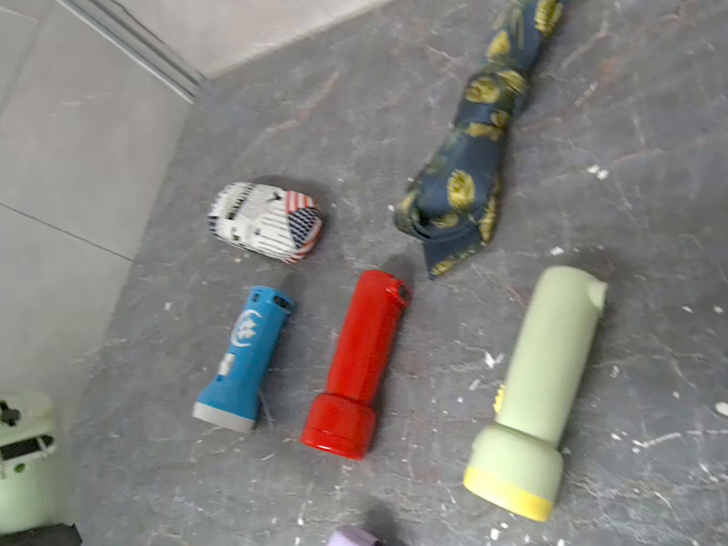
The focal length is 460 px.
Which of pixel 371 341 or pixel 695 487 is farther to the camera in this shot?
pixel 371 341

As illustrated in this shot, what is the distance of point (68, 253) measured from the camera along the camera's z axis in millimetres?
718

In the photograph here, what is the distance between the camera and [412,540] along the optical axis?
0.870 feet

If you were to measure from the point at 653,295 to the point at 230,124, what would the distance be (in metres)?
0.552

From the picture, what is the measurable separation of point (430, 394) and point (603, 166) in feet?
0.562

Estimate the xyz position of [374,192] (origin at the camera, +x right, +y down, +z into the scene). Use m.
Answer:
(0.011, -0.062, 0.405)

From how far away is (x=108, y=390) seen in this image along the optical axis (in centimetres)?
60.8

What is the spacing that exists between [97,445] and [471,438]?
1.627 feet

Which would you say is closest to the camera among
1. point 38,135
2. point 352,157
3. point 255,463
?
point 255,463

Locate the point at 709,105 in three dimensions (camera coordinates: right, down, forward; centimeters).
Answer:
(19.2, -8.7, 24.2)

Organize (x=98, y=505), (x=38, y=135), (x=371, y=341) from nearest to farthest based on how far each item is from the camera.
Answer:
1. (x=371, y=341)
2. (x=98, y=505)
3. (x=38, y=135)

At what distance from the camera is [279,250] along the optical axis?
1.364 ft

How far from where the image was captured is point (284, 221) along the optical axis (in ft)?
1.364

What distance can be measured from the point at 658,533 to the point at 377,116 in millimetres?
371

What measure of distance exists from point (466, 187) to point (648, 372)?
15.0cm

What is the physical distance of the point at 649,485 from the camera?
0.194 meters

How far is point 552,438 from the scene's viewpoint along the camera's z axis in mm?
210

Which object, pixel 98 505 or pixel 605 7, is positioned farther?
pixel 98 505

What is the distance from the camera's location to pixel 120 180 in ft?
2.511

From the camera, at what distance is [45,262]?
699 mm

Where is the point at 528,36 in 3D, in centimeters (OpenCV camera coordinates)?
(11.1, -14.5, 31.1)

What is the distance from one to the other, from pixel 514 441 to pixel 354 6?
1.674 ft
